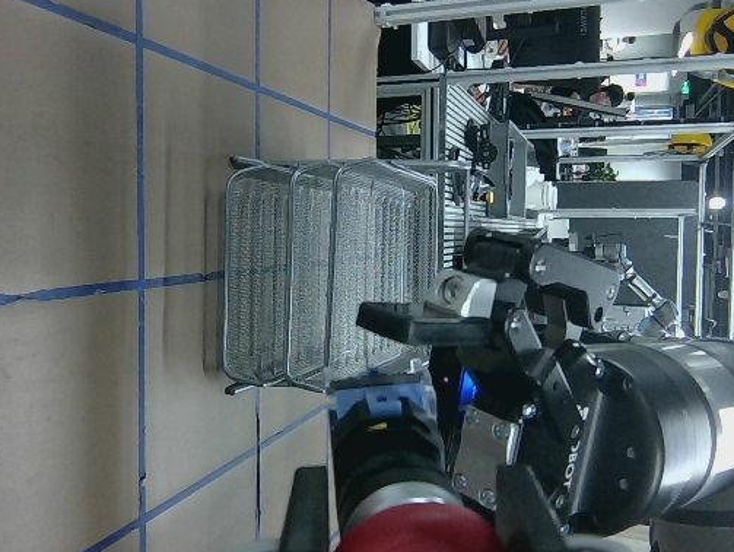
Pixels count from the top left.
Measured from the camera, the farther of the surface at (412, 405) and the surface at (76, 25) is the surface at (76, 25).
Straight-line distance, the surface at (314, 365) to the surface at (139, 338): 205 millimeters.
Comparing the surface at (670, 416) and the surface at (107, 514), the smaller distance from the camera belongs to the surface at (670, 416).
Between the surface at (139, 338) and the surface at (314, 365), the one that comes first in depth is the surface at (139, 338).
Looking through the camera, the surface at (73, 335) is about 588 millimeters away.
